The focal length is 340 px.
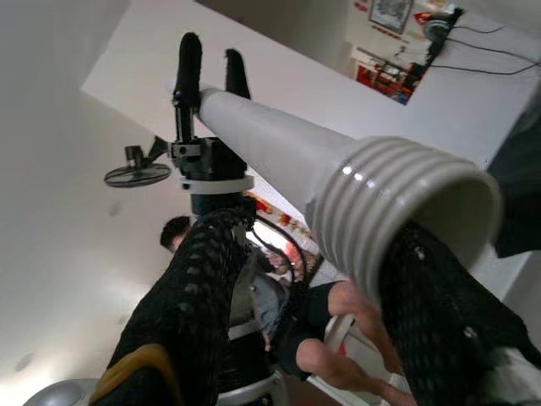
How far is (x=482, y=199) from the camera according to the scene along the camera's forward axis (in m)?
0.082

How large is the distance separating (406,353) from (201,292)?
4.4 cm

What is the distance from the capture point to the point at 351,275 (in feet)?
0.276

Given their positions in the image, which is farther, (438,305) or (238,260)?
(238,260)

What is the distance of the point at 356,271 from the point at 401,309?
0.51 inches

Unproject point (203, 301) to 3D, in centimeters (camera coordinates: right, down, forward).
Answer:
(-1.3, 2.1, 6.9)

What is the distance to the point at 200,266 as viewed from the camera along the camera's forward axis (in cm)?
7.3

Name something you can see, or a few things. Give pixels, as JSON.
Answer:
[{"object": "person", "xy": [178, 231]}]

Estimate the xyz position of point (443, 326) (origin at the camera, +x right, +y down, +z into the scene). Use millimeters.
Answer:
(31, 23, 62)

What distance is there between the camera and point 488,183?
0.259 ft

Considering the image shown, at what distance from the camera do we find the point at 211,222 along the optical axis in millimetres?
90

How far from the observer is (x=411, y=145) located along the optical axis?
0.083 meters

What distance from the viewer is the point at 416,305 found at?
0.068m

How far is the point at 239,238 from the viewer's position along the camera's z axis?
0.301ft
